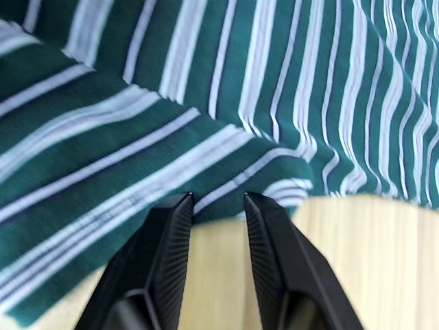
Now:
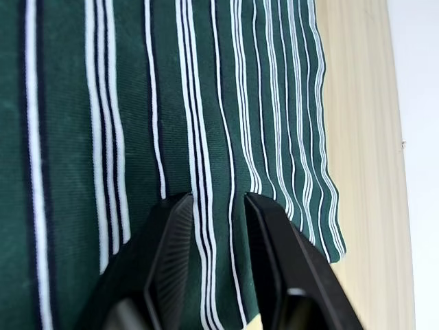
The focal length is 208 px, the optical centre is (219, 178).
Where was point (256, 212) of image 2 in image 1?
on the gripper
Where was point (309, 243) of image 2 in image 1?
on the gripper
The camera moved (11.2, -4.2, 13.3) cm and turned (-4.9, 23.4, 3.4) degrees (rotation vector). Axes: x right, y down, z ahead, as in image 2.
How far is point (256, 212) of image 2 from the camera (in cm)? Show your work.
Same point in image 1: it moves with the camera, so can't triangulate
Estimated depth ≈ 7.9 cm
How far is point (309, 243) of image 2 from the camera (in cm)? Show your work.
Same point in image 1: it moves with the camera, so can't triangulate
Estimated depth ≈ 6.4 cm
